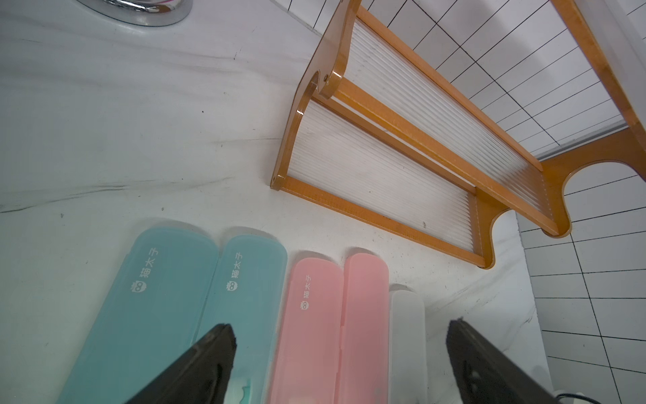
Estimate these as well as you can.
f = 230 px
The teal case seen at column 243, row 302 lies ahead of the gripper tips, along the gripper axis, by 10.9 cm.
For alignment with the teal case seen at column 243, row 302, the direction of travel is left.
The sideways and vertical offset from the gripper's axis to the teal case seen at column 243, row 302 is 9.5 cm to the left and 11.0 cm down.
